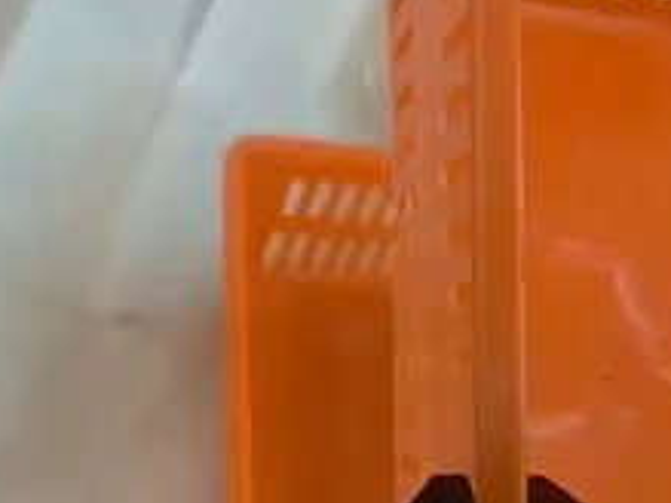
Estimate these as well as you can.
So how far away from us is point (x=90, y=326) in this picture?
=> 28.1 centimetres
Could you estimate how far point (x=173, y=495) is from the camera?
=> 26.8 centimetres
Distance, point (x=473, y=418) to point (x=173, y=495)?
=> 19.0 centimetres
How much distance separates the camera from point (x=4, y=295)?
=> 27.9 centimetres
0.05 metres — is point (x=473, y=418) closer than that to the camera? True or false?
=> false
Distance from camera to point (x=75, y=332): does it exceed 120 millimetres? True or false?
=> true
